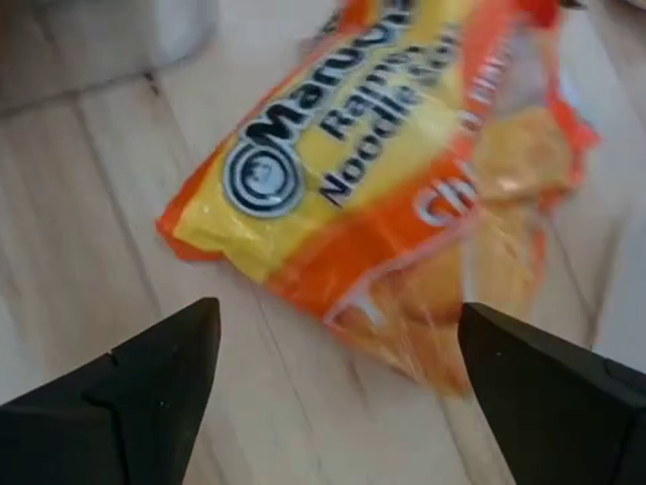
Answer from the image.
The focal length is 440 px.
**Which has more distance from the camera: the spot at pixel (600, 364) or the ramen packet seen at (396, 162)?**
ramen packet seen at (396, 162)

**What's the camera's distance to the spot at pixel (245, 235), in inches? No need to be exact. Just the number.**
5

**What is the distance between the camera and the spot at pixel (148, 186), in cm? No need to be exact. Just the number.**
14

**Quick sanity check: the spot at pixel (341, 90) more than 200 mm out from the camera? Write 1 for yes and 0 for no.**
0

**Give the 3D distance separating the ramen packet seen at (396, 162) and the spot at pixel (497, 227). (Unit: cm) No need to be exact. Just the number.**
4

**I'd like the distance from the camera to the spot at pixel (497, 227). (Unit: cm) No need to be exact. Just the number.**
13

